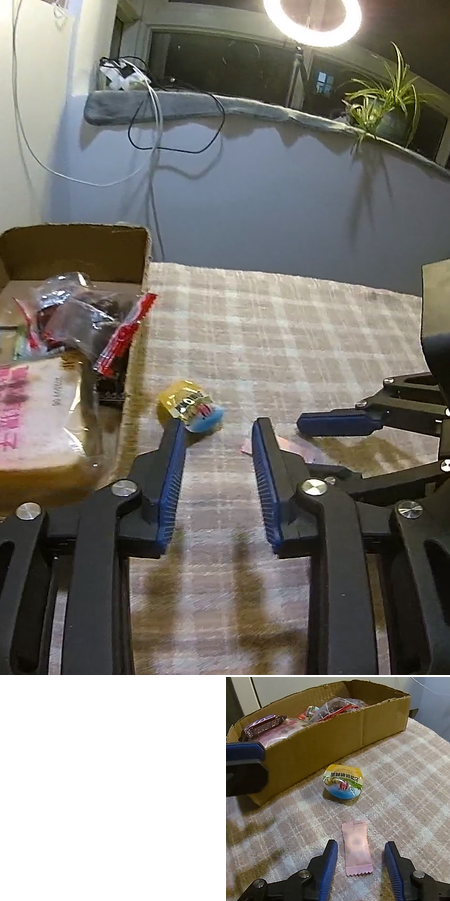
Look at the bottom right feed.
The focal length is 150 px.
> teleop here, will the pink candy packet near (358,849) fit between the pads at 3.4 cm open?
Yep.
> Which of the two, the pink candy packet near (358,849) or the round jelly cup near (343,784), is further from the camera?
The round jelly cup.
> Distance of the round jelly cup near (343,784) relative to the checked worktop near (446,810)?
11.2 cm.
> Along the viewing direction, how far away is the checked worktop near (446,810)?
14.8 cm.
